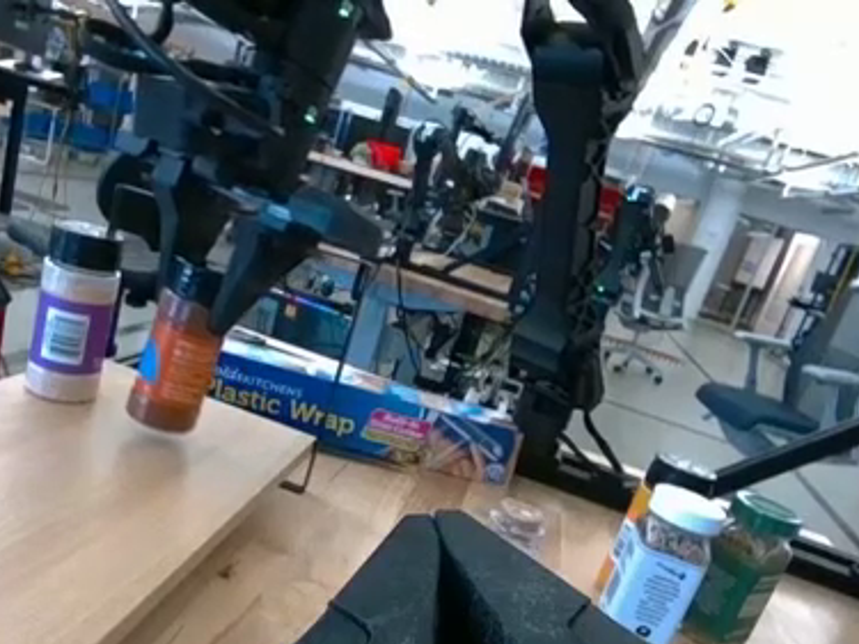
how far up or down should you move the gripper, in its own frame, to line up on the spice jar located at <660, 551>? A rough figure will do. The gripper should go 7 inches down.
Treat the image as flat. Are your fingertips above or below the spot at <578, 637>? In the image, the fingertips are above the spot at <578, 637>.
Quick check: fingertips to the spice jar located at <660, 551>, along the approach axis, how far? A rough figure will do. Around 12 inches to go.
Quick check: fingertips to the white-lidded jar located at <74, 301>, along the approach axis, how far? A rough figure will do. Around 14 inches to go.
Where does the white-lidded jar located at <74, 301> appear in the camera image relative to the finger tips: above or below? In the camera image, the white-lidded jar located at <74, 301> is above the finger tips.
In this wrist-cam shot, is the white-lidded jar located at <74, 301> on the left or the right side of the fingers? Left.
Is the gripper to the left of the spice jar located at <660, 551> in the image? Yes.
